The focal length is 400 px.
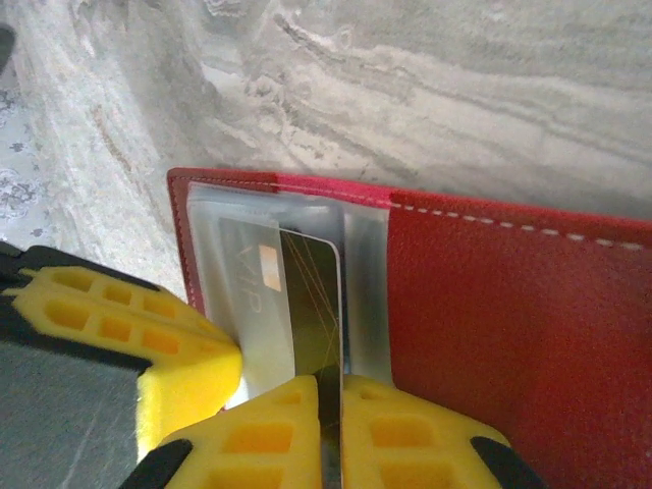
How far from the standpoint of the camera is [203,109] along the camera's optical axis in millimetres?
134

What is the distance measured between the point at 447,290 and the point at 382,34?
0.162 feet

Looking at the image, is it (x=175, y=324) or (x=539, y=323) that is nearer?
(x=539, y=323)

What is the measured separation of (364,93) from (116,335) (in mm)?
89

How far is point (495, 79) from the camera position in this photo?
61mm

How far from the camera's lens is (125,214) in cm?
23.4

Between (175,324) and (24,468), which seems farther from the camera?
(175,324)

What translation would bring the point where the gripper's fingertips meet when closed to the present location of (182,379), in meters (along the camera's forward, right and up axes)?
(0.009, -0.039, 0.001)

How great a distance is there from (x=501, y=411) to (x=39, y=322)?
100mm

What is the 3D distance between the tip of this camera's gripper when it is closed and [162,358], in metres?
0.045

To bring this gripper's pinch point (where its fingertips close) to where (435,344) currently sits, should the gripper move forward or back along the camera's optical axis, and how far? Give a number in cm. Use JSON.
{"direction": "back", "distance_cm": 1.9}

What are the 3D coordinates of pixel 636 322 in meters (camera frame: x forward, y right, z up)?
(0.051, 0.040, -0.010)

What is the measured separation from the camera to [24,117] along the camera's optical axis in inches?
18.53

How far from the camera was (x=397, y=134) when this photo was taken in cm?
7.7

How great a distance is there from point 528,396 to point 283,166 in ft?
0.252

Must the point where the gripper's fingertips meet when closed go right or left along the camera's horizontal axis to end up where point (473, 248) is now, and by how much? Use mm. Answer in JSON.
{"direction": "right", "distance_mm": 23}

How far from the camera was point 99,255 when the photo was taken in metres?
0.320

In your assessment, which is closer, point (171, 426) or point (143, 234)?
point (171, 426)

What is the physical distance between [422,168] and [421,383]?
0.138ft

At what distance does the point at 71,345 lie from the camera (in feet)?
0.294

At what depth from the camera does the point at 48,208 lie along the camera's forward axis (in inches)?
19.63

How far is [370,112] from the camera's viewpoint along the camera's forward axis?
0.266 feet

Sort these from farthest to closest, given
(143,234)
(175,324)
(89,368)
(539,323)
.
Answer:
(143,234) > (175,324) > (89,368) > (539,323)

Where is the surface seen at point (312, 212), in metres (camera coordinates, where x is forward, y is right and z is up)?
(0.092, -0.003, 0.008)

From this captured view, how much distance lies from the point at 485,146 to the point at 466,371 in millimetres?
39

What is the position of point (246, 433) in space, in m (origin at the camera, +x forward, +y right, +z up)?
(0.071, -0.015, -0.034)

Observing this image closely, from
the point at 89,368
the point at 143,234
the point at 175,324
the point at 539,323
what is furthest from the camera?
the point at 143,234
